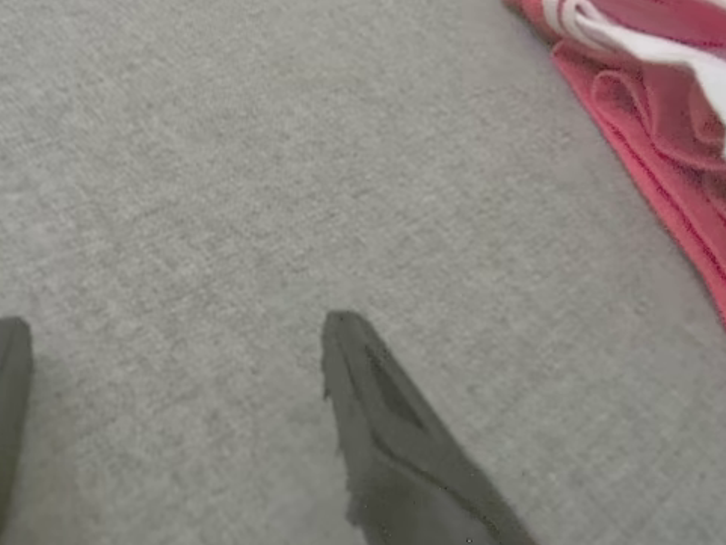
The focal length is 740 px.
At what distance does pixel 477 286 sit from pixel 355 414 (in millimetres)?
65

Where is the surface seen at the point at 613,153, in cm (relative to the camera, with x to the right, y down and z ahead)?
(6.0, -2.9, 20.2)

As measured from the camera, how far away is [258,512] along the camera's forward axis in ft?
0.331

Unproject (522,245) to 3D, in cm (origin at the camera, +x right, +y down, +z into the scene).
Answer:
(3.1, -0.6, 16.3)

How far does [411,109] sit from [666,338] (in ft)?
0.240

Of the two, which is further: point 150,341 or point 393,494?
point 150,341

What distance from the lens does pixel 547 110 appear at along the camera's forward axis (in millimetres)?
207

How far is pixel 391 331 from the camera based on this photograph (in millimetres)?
132

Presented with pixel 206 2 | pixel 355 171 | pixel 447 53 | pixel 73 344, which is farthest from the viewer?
pixel 447 53

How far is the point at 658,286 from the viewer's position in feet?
0.561

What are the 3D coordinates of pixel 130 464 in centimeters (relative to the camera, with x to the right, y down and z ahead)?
(-3.1, 2.6, 9.6)

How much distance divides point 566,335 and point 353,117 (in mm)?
66

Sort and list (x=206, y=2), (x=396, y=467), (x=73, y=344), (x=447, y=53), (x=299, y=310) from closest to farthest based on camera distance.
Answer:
(x=396, y=467) < (x=73, y=344) < (x=299, y=310) < (x=206, y=2) < (x=447, y=53)

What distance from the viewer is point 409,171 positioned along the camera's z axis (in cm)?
16.6

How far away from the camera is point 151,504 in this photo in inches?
3.71

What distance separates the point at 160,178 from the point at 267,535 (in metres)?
0.069

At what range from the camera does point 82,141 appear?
13.4cm

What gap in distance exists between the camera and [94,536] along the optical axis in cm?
8.8

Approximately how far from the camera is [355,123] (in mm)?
172

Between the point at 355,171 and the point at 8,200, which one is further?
the point at 355,171

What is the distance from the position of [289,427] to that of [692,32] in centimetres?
14.9

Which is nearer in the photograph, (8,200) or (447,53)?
(8,200)

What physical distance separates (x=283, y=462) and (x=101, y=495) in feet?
0.088
